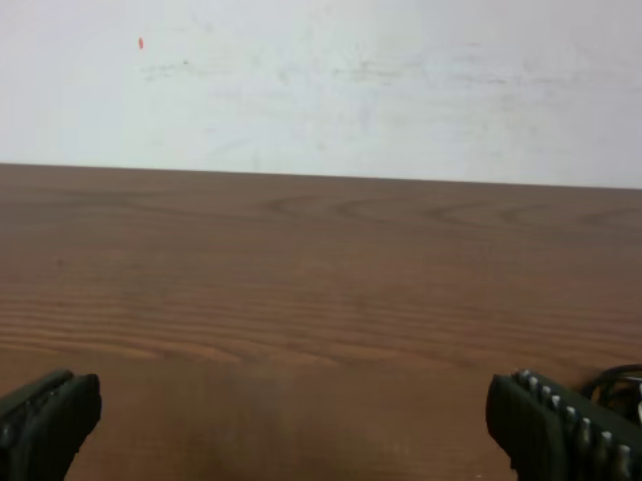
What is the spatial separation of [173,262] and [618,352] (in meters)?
0.393

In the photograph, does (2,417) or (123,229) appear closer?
(2,417)

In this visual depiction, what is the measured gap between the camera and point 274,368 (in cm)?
31.6

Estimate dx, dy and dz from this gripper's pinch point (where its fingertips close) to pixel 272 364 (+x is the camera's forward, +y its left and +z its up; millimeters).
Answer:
(223, 30, -57)

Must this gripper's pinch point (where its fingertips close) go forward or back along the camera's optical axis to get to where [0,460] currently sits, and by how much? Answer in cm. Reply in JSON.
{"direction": "back", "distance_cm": 3.5}

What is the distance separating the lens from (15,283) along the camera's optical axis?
373 millimetres

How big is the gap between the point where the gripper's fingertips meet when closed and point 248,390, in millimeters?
218

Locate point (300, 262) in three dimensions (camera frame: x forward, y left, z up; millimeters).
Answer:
(434, 22, -22)

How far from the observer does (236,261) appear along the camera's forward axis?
42.9 centimetres

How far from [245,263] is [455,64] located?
367 millimetres

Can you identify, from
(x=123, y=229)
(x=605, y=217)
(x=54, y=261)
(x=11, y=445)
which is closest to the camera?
(x=11, y=445)

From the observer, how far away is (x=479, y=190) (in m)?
0.613

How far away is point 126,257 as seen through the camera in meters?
0.420

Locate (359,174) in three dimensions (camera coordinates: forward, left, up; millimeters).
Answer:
(623, -52, 94)

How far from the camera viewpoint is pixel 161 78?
21.55 inches

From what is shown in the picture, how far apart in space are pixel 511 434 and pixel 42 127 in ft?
2.205

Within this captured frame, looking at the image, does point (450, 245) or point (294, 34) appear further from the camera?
point (294, 34)

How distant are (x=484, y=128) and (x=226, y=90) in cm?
34.8

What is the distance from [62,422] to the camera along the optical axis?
76mm

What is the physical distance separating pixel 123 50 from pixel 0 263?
29.9 centimetres

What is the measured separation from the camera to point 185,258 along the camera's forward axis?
1.394 feet

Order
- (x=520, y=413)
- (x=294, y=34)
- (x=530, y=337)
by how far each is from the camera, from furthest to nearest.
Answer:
(x=294, y=34) → (x=530, y=337) → (x=520, y=413)

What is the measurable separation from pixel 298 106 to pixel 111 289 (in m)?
0.333

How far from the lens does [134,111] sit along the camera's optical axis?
567mm

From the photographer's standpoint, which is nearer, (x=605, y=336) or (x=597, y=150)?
(x=605, y=336)

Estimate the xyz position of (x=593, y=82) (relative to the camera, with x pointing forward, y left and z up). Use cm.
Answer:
(57.2, -34.6, 20.3)

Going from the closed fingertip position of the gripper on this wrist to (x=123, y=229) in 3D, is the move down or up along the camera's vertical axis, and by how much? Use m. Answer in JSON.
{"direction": "up", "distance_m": 0.046}
